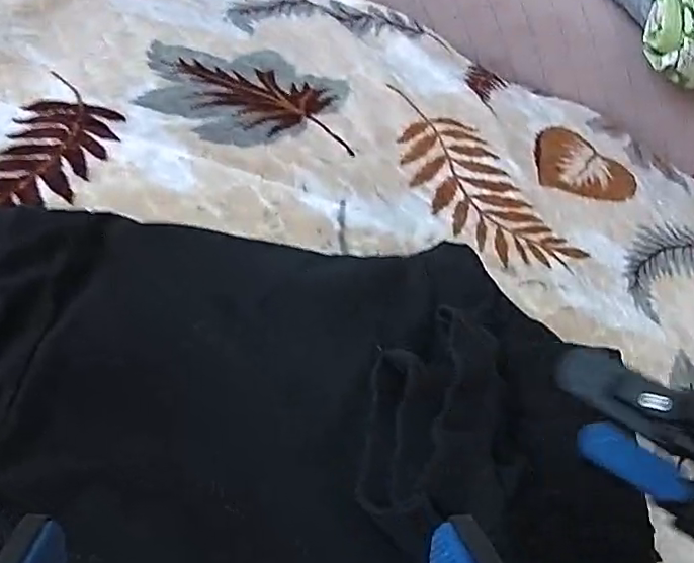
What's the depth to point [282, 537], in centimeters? I'd estimate 21.2 cm.
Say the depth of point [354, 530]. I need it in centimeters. Maybe 22.5 cm.
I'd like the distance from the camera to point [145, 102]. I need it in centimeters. Depth: 36.5 cm.
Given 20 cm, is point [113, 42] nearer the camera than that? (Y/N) N
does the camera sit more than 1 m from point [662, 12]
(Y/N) N
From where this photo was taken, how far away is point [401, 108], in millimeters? Point [401, 108] sits about 472 mm away.
